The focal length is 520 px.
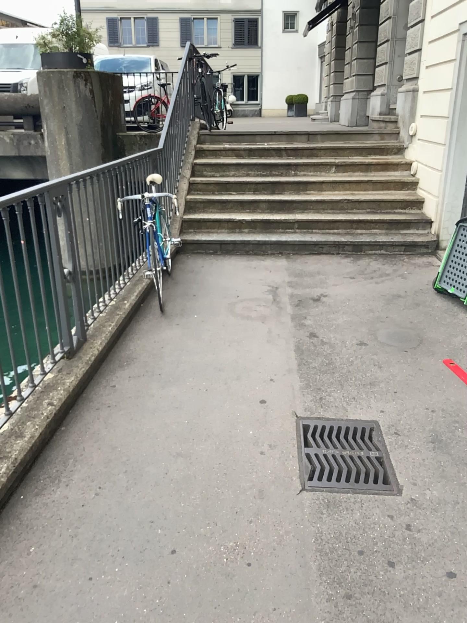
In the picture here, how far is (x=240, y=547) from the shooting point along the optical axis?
1903 mm

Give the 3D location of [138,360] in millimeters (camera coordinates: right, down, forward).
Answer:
(-602, 356, 3328)

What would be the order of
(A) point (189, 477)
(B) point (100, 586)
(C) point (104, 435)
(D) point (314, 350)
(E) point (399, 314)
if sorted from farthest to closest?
(E) point (399, 314)
(D) point (314, 350)
(C) point (104, 435)
(A) point (189, 477)
(B) point (100, 586)

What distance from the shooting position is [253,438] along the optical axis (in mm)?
2543

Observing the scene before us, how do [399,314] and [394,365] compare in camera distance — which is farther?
[399,314]

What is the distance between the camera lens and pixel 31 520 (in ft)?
6.66

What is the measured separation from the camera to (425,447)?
96.6 inches

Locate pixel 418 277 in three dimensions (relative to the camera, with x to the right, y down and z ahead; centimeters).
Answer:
(172, -25, 480)

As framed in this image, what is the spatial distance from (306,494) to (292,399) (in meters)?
0.76

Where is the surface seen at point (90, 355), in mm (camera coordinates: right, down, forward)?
(-849, 302, 3088)

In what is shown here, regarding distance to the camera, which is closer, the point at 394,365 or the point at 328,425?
the point at 328,425

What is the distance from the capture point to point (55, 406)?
2.62 meters

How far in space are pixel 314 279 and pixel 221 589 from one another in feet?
11.2

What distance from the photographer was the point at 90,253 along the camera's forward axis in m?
3.38

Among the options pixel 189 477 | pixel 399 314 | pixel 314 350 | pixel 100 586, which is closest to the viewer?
pixel 100 586

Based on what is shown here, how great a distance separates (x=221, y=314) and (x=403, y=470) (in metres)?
2.06

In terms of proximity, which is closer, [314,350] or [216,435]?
[216,435]

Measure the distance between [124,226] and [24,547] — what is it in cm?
279

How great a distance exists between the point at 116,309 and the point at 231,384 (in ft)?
3.83

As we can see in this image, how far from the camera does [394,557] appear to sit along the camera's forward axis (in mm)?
1861

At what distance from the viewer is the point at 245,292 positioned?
14.9 feet

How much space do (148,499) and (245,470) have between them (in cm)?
45

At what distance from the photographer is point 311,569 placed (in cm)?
182
